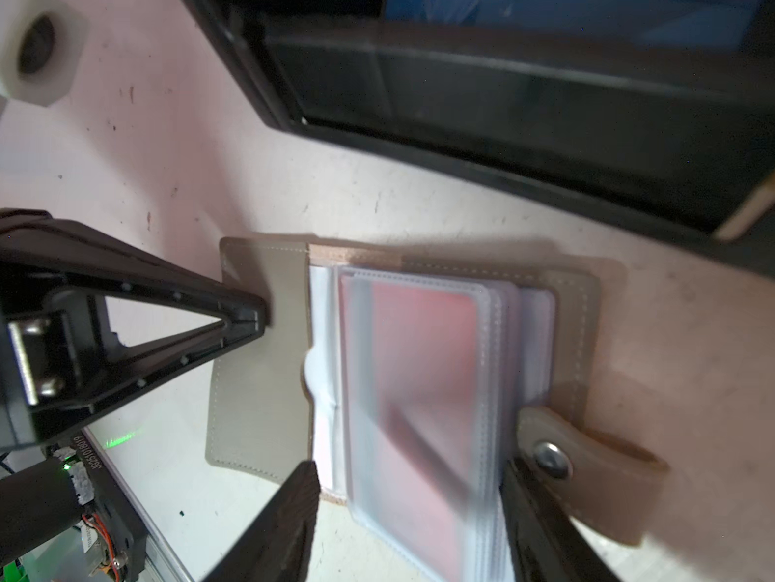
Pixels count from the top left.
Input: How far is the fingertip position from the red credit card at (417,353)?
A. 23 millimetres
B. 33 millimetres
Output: B
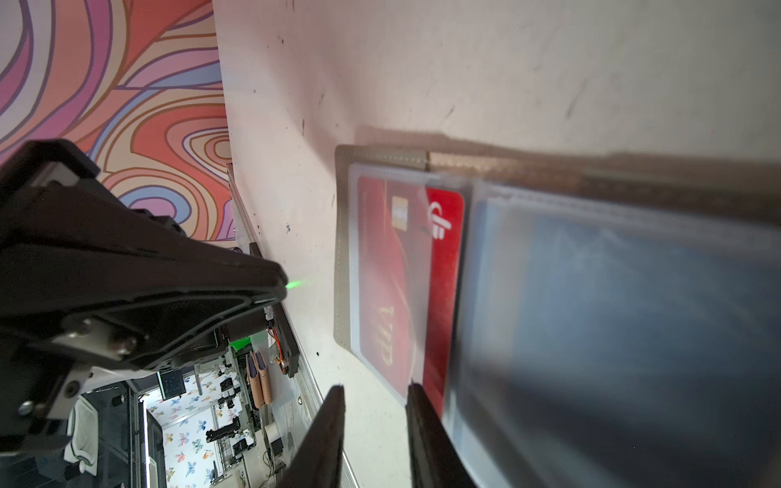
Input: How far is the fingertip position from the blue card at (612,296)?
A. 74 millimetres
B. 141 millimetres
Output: A
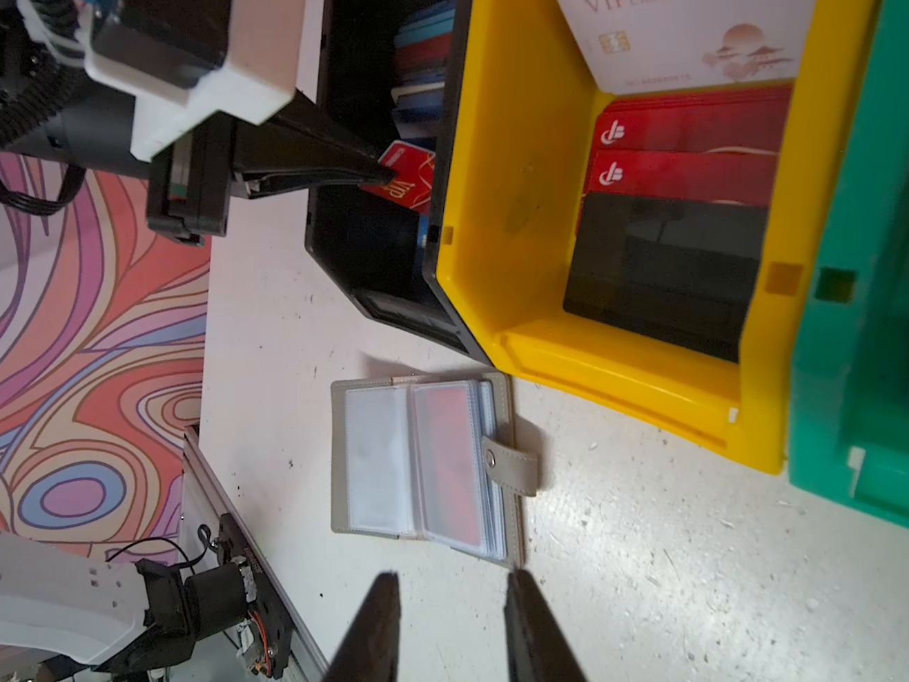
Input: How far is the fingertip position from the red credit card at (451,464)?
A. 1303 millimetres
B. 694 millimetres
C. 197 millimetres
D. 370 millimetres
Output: C
